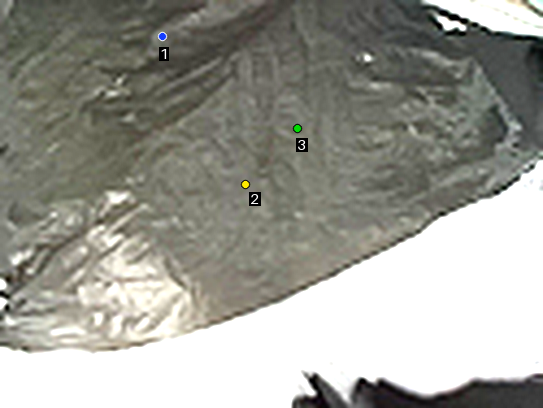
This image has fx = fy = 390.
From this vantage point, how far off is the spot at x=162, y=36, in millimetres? 146
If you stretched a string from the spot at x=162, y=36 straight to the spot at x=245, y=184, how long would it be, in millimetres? 64
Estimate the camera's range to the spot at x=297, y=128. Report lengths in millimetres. 146
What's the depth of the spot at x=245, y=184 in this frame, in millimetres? 142
